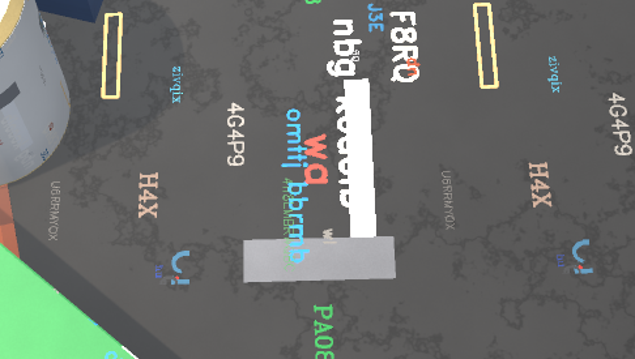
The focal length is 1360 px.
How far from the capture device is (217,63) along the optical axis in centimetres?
61.6

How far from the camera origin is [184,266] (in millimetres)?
579

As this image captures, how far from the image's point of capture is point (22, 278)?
0.534m

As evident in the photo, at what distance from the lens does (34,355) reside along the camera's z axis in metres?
0.522

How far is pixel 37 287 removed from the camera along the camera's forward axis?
53.3 centimetres
